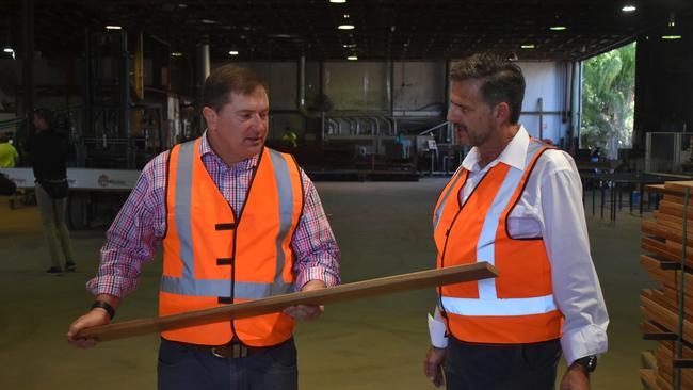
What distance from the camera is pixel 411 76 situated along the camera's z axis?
36.8 metres

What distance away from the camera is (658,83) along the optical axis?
2519 cm

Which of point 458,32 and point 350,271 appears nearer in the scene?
point 350,271

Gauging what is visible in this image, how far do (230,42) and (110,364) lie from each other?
28.4 meters

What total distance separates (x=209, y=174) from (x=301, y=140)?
32.3 metres

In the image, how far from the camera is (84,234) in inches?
520

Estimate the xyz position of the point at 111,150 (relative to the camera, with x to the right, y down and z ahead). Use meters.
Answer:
(-4.98, -0.94, 15.64)

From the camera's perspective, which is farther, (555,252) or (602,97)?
(602,97)

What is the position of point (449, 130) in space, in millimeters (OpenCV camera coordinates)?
(4877, -3058, 35031)

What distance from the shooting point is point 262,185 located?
2.60m

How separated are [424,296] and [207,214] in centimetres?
605

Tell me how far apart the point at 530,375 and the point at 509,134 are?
818 mm

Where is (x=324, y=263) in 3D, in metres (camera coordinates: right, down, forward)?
(-0.08, 0.25, 2.64)

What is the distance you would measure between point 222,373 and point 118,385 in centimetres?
317

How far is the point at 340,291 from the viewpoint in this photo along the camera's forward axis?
6.91 ft

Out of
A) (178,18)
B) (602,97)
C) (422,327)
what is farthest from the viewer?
(602,97)

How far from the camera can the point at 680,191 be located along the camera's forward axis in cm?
372

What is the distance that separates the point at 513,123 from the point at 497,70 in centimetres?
20

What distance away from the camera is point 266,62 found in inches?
1441

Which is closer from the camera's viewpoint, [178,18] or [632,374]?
[632,374]

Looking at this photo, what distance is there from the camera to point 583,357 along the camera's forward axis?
230 centimetres

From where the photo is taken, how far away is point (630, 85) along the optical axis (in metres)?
46.4

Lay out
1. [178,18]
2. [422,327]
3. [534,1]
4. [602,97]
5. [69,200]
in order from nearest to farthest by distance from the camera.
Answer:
[422,327] → [69,200] → [534,1] → [178,18] → [602,97]
